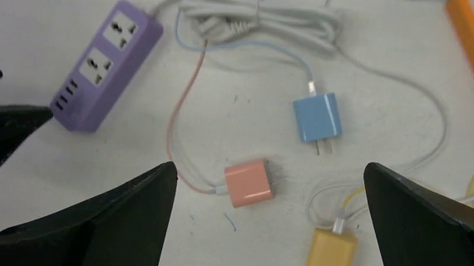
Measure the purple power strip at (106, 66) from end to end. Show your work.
True span ≈ 15.6 cm
Edges: (66, 127), (143, 12)
Apparent span = √((143 - 66)² + (127 - 12)²) = 138 px
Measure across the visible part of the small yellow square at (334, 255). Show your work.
True span ≈ 3.9 cm
Edges: (311, 249), (352, 261)
Apparent span = √((352 - 311)² + (261 - 249)²) = 43 px
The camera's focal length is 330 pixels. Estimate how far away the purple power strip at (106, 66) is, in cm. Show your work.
Depth = focal length × true span / apparent span = 330 × 15.6 / 138 = 37.3 cm
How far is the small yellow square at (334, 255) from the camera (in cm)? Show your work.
Depth = focal length × true span / apparent span = 330 × 3.9 / 43 = 29.9 cm
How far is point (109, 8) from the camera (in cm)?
39.5
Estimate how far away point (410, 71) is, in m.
0.324
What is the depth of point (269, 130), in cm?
35.0
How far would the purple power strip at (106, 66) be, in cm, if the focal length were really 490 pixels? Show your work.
Depth = focal length × true span / apparent span = 490 × 15.6 / 138 = 55.4 cm
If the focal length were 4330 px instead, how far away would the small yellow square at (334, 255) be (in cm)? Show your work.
Depth = focal length × true span / apparent span = 4330 × 3.9 / 43 = 392.7 cm
